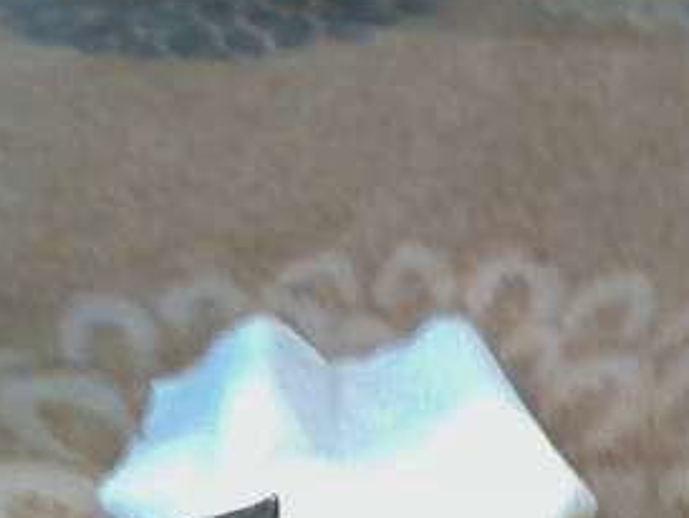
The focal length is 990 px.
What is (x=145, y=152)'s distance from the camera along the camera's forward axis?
538 millimetres

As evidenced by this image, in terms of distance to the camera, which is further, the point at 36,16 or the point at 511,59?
the point at 36,16

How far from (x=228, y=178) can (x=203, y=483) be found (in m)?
0.221

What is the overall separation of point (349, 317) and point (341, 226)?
0.231 ft

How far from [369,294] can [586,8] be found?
1.184 feet

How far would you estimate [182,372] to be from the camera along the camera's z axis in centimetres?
38.8

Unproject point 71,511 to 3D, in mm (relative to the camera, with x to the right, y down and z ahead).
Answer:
(-88, 83, 333)

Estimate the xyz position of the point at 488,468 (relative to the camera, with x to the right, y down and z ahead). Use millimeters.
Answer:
(44, 64, 298)

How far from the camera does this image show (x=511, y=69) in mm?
608

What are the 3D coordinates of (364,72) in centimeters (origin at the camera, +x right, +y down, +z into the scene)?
(1.4, -11.4, 61.2)

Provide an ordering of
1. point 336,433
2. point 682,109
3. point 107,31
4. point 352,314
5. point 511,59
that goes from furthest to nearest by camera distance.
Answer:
point 107,31, point 511,59, point 682,109, point 352,314, point 336,433

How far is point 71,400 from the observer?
0.379m

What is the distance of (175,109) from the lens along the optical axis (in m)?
0.578

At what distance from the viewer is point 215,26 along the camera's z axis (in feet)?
2.227

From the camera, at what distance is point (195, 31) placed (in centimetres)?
67.6

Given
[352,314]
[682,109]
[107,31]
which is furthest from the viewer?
[107,31]

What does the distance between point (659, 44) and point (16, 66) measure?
0.405 m

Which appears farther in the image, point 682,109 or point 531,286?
point 682,109

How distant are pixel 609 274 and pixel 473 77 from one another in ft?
0.696

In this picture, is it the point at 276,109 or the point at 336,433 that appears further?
the point at 276,109

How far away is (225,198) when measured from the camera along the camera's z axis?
0.494m

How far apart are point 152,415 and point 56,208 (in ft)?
0.552

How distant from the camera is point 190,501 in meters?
0.317
